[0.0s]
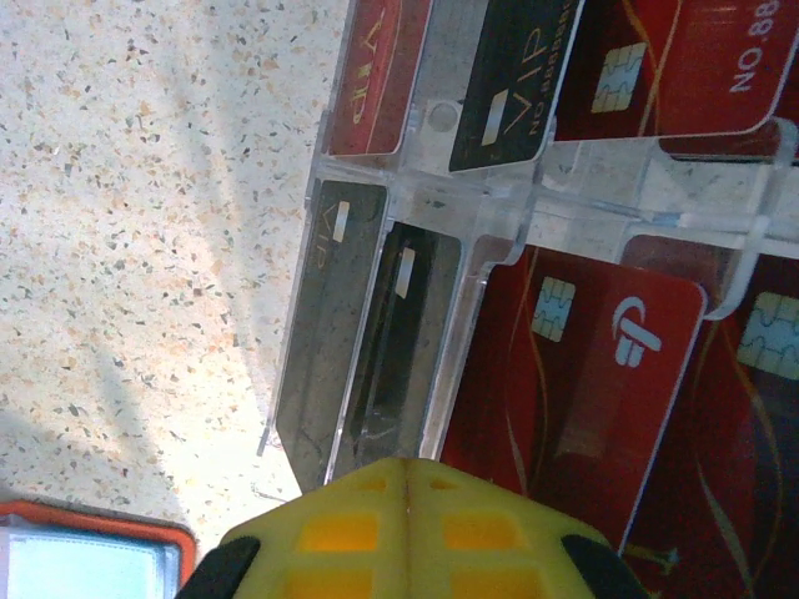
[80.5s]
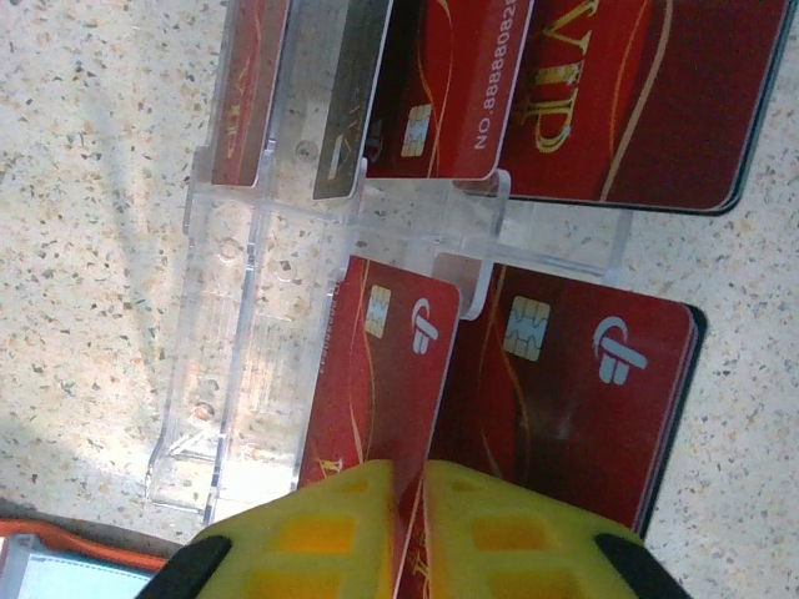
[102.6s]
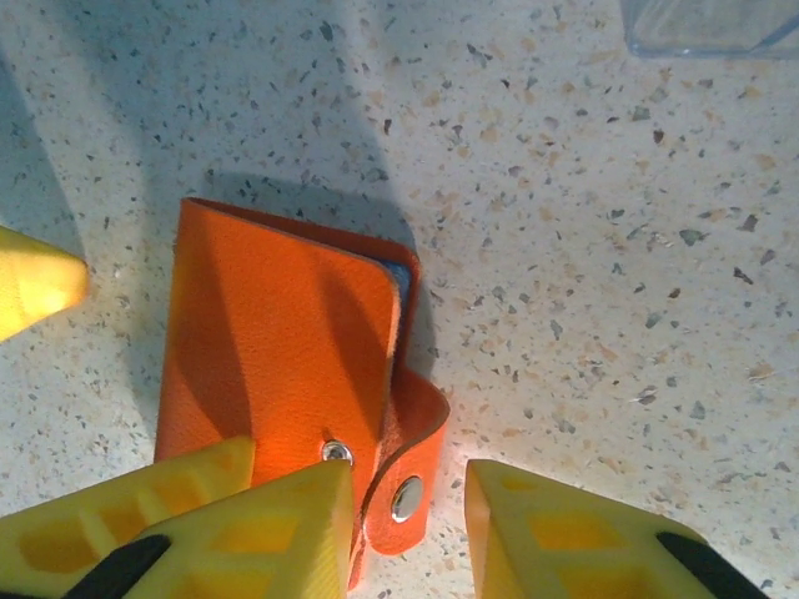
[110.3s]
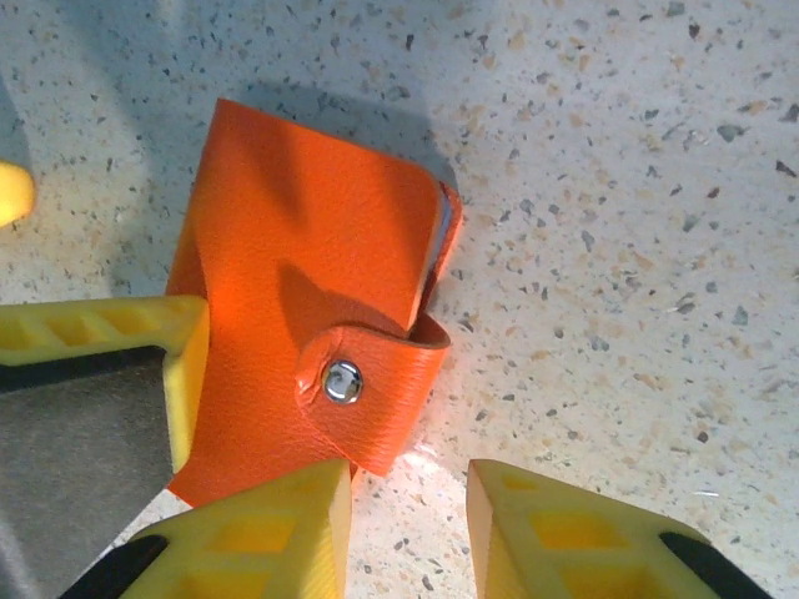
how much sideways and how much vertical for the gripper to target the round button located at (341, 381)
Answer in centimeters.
Left by 1.5 cm, up by 0.9 cm
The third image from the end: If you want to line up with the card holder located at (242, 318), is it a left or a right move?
Left
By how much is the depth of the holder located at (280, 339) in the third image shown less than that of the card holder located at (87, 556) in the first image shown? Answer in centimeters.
6.1 cm
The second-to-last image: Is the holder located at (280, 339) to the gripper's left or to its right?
Left
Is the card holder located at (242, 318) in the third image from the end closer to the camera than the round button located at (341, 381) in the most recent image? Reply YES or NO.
NO
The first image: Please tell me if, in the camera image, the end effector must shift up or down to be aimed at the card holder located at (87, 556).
Down
